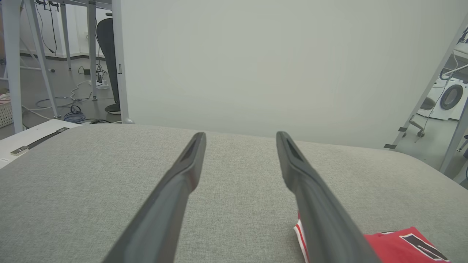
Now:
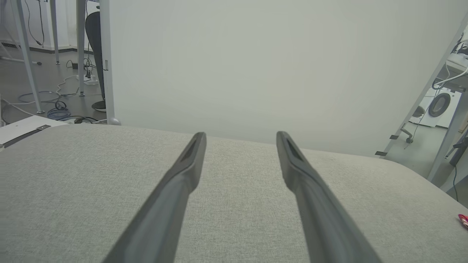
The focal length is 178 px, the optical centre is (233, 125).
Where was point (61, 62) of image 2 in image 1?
[73, 69]
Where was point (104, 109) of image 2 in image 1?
[117, 111]
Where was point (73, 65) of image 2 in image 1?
[84, 71]
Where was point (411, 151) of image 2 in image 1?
[422, 145]
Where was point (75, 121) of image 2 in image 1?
[91, 123]
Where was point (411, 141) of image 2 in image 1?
[422, 134]
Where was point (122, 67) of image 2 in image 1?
[135, 70]
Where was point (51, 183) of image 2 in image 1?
[80, 175]
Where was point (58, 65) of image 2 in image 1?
[70, 71]
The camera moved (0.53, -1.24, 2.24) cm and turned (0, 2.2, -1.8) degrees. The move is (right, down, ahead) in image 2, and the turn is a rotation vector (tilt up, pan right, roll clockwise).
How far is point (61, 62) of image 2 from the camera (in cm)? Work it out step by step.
Same point in image 1: (73, 69)
Lens distortion: too large to triangulate
Depth ≈ 206.1 cm
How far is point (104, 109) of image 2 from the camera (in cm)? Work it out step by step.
Same point in image 1: (117, 111)
Lens distortion: small
Corrected for the turn = (117, 111) rotated by (0, -2.2, 1.8) degrees = (108, 107)
Parallax in x = 108 − 104 = 4 px, too small to triangulate
Depth ≈ 119.1 cm
